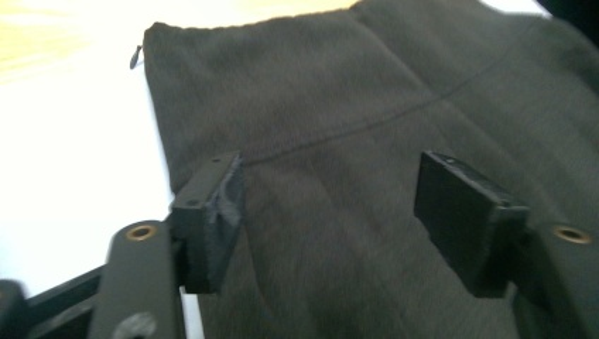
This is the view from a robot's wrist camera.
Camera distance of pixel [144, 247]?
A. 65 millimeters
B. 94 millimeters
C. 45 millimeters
A. 65 millimeters

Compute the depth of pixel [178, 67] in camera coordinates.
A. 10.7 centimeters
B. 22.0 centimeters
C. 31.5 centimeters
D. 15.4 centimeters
B. 22.0 centimeters

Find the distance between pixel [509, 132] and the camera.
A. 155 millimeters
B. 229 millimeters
B. 229 millimeters

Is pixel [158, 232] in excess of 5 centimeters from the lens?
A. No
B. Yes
B. Yes

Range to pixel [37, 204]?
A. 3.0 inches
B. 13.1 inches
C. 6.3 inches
C. 6.3 inches

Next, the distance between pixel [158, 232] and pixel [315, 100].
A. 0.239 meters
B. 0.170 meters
B. 0.170 meters

